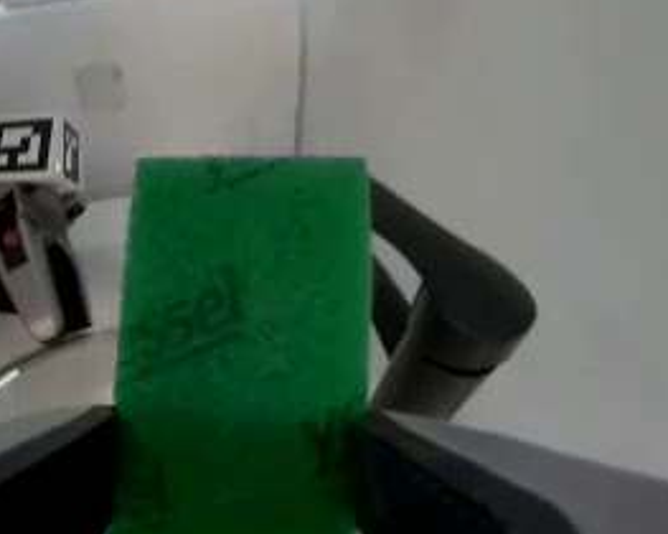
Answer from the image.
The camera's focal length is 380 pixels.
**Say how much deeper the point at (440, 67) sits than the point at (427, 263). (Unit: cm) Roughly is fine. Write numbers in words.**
eleven centimetres

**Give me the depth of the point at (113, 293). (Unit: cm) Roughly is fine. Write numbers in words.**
thirty-three centimetres

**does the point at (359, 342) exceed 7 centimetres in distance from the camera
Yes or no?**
yes

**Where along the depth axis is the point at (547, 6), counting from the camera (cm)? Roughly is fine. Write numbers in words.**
seventeen centimetres

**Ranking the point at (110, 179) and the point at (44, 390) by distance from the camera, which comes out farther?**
the point at (110, 179)

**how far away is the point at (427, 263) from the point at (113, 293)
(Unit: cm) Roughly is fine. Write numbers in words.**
thirty-one centimetres

